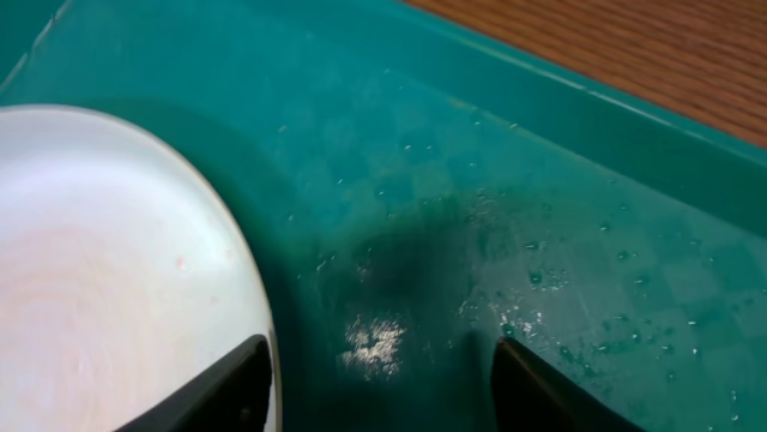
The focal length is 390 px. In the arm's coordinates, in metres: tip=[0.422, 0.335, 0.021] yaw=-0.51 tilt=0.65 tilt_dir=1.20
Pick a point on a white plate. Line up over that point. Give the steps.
White plate: pixel (134, 298)
Spot straight below the gripper: (387, 346)
Error right in the image ≈ -0.086 m
Error up in the image ≈ 0.013 m
Image right, in the arm's axes = (cos(yaw), sin(yaw)) = (cos(-0.51), sin(-0.51)) = (0.873, -0.488)
Image up, in the arm's axes = (-sin(yaw), cos(yaw)) = (0.488, 0.873)
Move = error right * image right + error up * image up = -0.086 * (0.873, -0.488) + 0.013 * (0.488, 0.873) = (-0.069, 0.053) m
Goal = tip + move = (0.422, 0.335) + (-0.069, 0.053) = (0.353, 0.388) m
Distance to move = sqrt((-0.069)^2 + 0.053^2) = 0.087 m
Lined up to begin with (within 0.02 m)? 0.087 >= 0.02, so no
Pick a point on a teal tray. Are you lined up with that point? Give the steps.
Teal tray: pixel (472, 199)
Spot straight below the gripper: (387, 346)
Error right in the image ≈ 0.027 m
Error up in the image ≈ 0.045 m
Image right, in the arm's axes = (cos(yaw), sin(yaw)) = (cos(-0.51), sin(-0.51)) = (0.873, -0.488)
Image up, in the arm's axes = (-sin(yaw), cos(yaw)) = (0.488, 0.873)
Move = error right * image right + error up * image up = 0.027 * (0.873, -0.488) + 0.045 * (0.488, 0.873) = (0.046, 0.026) m
Goal = tip + move = (0.422, 0.335) + (0.046, 0.026) = (0.468, 0.361) m
Distance to move = sqrt(0.046^2 + 0.026^2) = 0.053 m
Lined up (within 0.02 m)? 0.053 >= 0.02, so no
